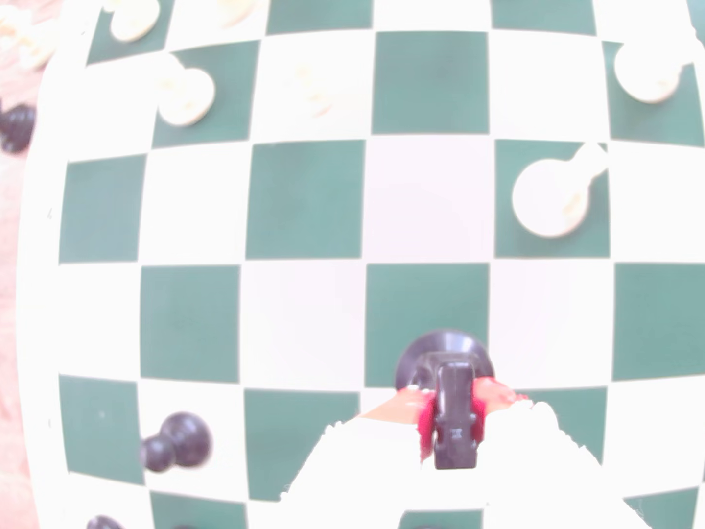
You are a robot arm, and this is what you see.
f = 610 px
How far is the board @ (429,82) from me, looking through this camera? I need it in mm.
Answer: 179 mm, roughly.
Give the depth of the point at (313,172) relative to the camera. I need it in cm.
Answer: Depth: 18.1 cm.
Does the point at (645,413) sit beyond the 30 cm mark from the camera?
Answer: No
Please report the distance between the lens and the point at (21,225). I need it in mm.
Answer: 193 mm or so.
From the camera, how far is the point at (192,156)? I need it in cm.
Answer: Roughly 18.6 cm from the viewpoint.
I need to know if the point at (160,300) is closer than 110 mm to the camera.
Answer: No
